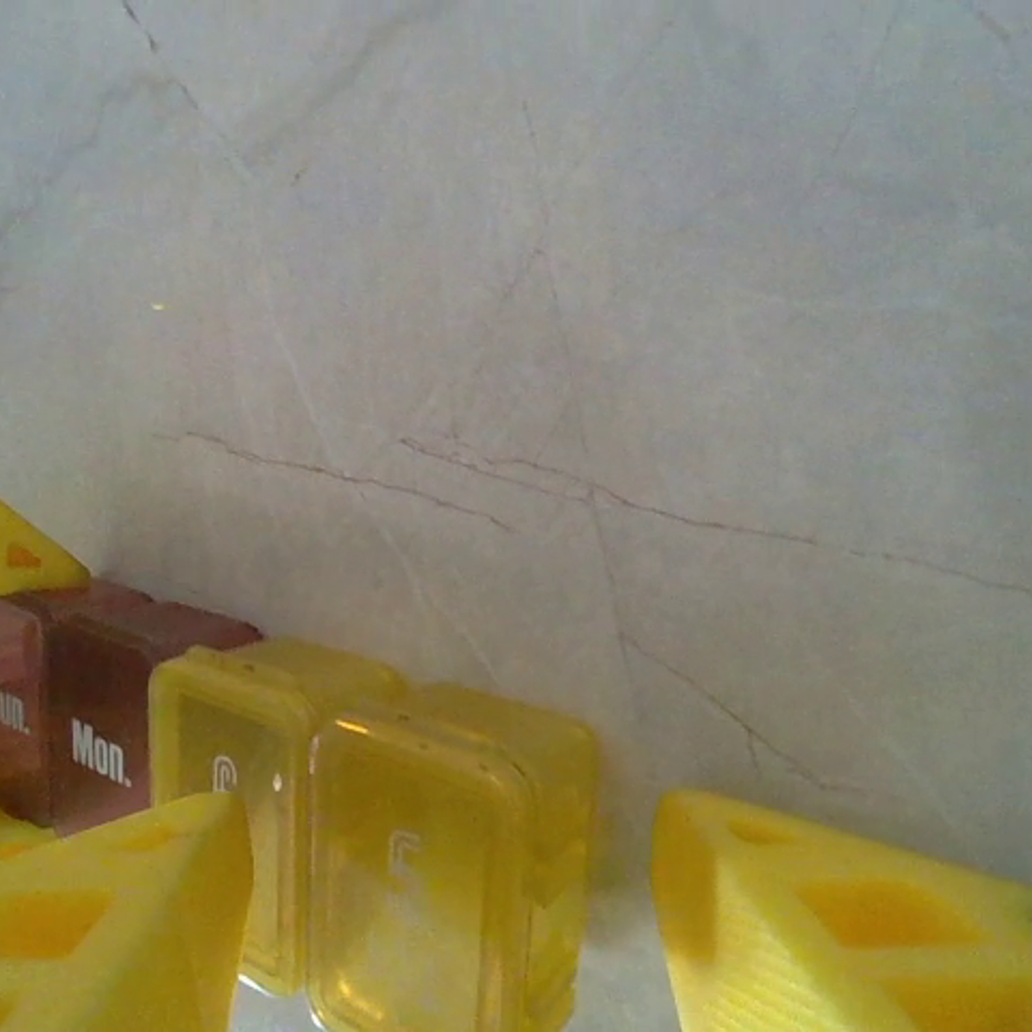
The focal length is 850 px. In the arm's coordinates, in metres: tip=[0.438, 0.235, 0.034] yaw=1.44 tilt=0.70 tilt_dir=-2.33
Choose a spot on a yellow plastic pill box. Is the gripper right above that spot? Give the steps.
Yellow plastic pill box: pixel (452, 796)
Spot straight below the gripper: (448, 837)
Offset right in the picture ≈ 0.003 m
Offset up in the picture ≈ 0.006 m
Picture right, in the arm's axes = (cos(yaw), sin(yaw)) = (cos(1.44), sin(1.44)) = (0.130, 0.991)
Picture up, in the arm's axes = (-sin(yaw), cos(yaw)) = (-0.991, 0.130)
Move = offset right * picture right + offset up * picture up = 0.003 * (0.130, 0.991) + 0.006 * (-0.991, 0.130) = (-0.006, 0.004) m
New position = tip + move = (0.438, 0.235) + (-0.006, 0.004) = (0.432, 0.239) m
Distance to move = sqrt((-0.006)^2 + 0.004^2) = 0.007 m
Lined up (within 0.02 m)? 0.007 < 0.02, so yes
